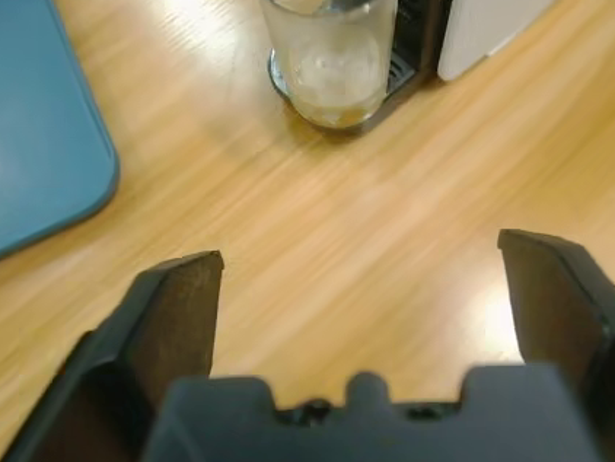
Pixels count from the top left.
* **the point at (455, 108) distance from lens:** 30.8 centimeters.
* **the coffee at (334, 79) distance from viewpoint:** 24.9 centimeters.
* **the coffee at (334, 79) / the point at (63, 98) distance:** 20.8 centimeters.
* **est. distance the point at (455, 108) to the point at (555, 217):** 10.3 centimeters.
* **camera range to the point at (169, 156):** 31.6 centimeters.
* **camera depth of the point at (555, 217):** 27.0 centimeters.
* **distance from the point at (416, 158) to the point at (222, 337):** 17.3 centimeters.
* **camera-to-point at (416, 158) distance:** 29.7 centimeters.
